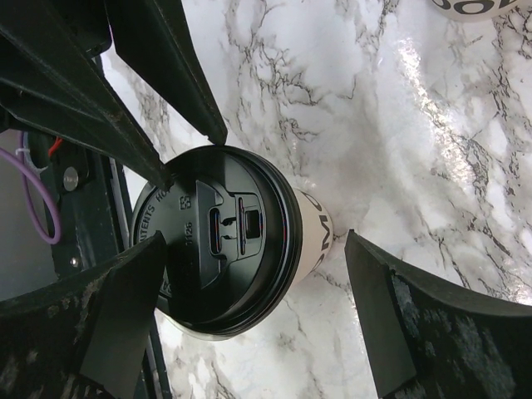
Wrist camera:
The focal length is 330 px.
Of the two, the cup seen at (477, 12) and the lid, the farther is the cup.
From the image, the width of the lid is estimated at 6 cm.
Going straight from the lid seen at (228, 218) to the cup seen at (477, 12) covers 19 cm.
